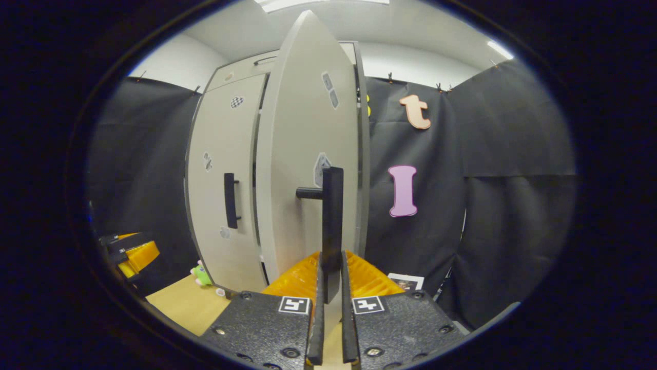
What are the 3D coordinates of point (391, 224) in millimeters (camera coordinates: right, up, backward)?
(314, -206, -780)

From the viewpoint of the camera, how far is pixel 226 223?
1.086 ft

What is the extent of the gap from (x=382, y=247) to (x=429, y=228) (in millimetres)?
287

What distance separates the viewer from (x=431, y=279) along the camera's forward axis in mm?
768

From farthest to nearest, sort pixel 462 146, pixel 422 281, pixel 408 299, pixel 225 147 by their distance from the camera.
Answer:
1. pixel 462 146
2. pixel 422 281
3. pixel 225 147
4. pixel 408 299

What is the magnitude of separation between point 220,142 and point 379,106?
802 millimetres

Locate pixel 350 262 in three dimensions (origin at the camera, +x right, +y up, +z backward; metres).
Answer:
(0.017, -0.067, -0.120)

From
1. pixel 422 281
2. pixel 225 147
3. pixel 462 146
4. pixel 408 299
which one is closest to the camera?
pixel 408 299

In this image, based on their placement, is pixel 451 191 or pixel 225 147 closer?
pixel 225 147

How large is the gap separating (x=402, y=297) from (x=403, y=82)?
113.0 cm

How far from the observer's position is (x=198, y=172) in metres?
0.329

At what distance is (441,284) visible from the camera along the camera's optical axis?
763mm

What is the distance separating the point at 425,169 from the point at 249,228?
2.646 feet

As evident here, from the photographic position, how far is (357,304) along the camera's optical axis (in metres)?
0.061

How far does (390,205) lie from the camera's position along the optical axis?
77.6 centimetres

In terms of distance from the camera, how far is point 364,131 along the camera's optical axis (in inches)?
10.88

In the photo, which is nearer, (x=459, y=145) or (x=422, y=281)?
(x=422, y=281)

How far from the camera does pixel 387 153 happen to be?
77.1cm

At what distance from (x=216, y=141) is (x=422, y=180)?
858mm

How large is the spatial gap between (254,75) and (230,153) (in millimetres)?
253

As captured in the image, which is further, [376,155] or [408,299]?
[376,155]

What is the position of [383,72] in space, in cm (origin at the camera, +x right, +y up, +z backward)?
(34.3, 83.7, -75.4)

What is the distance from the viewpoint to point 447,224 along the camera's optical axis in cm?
71.9
